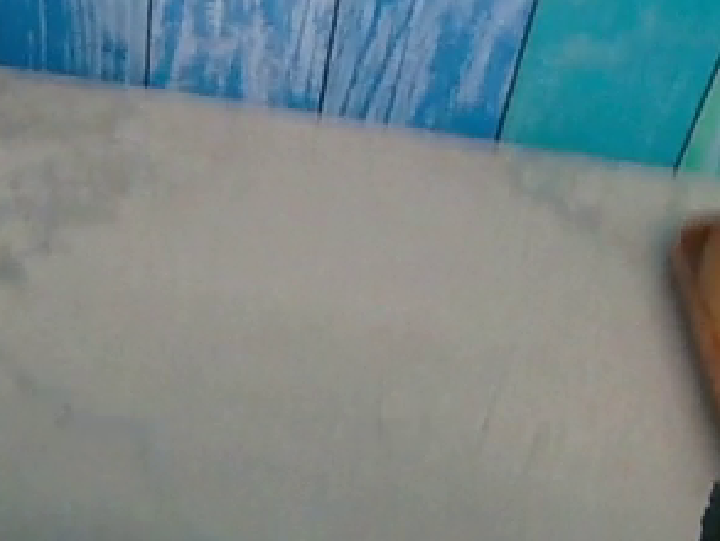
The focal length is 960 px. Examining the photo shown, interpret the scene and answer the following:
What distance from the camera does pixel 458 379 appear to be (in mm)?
366

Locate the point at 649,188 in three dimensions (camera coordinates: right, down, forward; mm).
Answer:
(141, -41, 487)

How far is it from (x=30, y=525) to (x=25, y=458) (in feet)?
0.084

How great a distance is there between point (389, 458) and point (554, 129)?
0.804 ft

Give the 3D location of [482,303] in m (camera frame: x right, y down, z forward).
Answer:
(0.049, 0.013, 0.401)

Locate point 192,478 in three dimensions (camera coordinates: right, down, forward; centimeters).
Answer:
(-5.5, 6.7, 31.2)

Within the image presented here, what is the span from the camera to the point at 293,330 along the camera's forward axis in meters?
0.372

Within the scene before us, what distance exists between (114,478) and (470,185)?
0.232 metres

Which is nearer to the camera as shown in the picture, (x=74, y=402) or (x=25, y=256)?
(x=74, y=402)

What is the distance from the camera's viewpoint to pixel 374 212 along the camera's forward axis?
437 mm

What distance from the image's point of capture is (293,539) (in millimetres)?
302

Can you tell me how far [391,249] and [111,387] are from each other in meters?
0.141

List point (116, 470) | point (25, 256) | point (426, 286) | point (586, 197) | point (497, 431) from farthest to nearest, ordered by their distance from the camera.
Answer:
point (586, 197), point (426, 286), point (25, 256), point (497, 431), point (116, 470)

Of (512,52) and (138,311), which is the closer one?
(138,311)

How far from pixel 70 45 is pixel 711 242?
327 mm

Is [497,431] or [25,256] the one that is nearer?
[497,431]

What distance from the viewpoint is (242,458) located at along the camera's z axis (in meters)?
0.322

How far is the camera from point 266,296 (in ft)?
1.260

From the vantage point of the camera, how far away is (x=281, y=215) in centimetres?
42.5

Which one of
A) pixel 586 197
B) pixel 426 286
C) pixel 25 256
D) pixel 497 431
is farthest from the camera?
pixel 586 197

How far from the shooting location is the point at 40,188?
0.411 metres

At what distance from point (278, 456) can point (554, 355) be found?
12.1 centimetres

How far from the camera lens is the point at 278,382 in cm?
35.1
